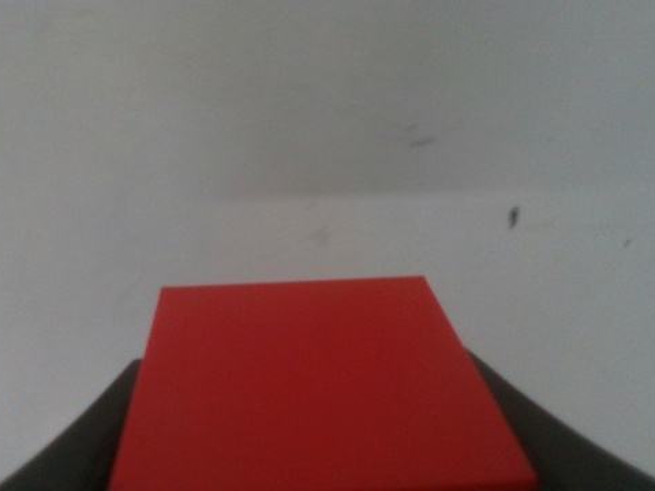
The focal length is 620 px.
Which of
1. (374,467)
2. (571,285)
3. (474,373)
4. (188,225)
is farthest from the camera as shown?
(571,285)

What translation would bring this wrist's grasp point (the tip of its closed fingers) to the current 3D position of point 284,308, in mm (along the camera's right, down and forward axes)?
(-5, -18, 7)

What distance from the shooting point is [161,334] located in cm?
11.6

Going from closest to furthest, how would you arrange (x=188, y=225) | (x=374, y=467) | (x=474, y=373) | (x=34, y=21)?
1. (x=374, y=467)
2. (x=474, y=373)
3. (x=34, y=21)
4. (x=188, y=225)

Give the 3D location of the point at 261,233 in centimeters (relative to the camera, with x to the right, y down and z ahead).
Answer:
(-1.8, -0.3, 16.9)

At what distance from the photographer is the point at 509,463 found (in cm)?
8.5

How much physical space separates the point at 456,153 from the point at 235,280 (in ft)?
0.230

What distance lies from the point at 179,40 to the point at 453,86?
71mm

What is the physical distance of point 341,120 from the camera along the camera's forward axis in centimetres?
16.3

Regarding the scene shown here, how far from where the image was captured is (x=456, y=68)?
0.163 metres

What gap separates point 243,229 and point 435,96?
6.2 centimetres

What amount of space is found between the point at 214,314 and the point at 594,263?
120 millimetres

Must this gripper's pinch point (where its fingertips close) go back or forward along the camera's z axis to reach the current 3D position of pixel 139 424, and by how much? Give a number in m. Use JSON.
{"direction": "back", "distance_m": 0.030}

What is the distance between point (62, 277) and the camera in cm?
16.6

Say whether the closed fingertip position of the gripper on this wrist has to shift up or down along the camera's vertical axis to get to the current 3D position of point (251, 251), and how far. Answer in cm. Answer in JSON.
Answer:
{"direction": "up", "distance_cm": 2.9}

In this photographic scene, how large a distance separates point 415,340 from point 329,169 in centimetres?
6.1

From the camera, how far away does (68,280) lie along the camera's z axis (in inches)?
6.54

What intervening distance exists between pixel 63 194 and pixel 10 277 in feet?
0.093

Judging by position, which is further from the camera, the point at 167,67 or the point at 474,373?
the point at 167,67

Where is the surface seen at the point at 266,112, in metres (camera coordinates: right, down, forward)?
(-0.016, -0.034, 0.159)

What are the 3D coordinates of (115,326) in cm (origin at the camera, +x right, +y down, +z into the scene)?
(-6.0, 2.3, 17.3)

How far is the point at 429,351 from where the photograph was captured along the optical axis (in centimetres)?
11.6

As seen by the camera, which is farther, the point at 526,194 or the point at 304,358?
the point at 526,194

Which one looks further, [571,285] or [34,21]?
[571,285]

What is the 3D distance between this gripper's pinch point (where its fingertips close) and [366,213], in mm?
68

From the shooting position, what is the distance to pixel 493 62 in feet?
0.539

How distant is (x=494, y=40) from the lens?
163mm
